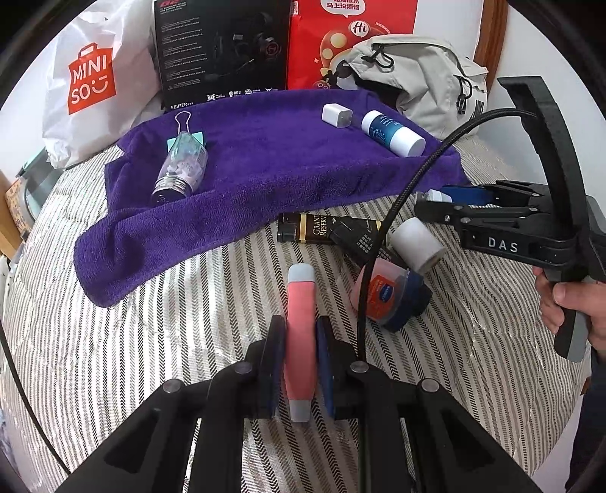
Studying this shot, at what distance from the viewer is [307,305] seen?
12.4 cm

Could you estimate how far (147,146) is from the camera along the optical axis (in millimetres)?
194

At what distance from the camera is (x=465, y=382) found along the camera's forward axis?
0.107 meters

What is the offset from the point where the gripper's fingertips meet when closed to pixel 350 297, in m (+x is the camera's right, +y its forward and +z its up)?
(0.031, 0.007, 0.014)

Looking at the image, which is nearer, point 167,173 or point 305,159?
point 167,173

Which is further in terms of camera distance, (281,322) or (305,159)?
(305,159)

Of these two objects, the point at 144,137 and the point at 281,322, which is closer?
the point at 281,322

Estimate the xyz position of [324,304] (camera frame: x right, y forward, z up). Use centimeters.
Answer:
(1.5, 13.6, -2.4)

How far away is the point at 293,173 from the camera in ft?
0.474

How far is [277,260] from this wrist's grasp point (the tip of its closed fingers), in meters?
0.044

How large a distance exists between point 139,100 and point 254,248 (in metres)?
0.336

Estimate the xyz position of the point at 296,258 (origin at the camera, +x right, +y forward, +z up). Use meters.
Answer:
(-0.002, 0.153, 0.003)

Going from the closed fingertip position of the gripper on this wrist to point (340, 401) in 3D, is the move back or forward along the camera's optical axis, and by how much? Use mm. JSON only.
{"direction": "back", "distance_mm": 67}

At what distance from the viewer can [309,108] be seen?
28.1 centimetres

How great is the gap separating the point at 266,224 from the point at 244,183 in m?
0.039

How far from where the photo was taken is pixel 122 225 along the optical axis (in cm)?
11.3

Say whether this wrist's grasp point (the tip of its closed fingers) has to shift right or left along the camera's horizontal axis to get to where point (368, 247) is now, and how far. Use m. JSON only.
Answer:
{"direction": "right", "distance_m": 0.043}

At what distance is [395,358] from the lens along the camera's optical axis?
11.8 cm

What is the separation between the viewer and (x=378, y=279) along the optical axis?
0.116 meters

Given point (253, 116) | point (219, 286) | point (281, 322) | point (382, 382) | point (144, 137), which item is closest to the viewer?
point (382, 382)

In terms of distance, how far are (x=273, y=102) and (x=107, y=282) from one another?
0.290m

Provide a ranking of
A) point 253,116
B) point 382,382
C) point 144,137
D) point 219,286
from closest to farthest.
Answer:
point 382,382 < point 219,286 < point 144,137 < point 253,116

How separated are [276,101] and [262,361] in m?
0.316

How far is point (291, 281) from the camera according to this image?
133mm

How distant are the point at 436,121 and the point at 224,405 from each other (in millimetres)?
419

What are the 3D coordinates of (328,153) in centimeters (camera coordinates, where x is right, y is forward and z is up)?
(3.1, 22.1, 11.4)

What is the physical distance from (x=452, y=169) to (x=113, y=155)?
0.448 meters
